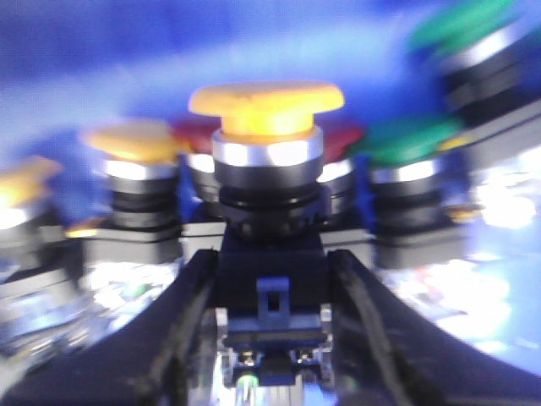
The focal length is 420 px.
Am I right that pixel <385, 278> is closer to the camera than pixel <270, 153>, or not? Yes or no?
no
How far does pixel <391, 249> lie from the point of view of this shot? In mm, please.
160 millimetres
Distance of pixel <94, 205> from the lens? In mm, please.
190 millimetres
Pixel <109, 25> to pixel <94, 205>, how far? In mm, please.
77 millimetres
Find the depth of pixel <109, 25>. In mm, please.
164 millimetres
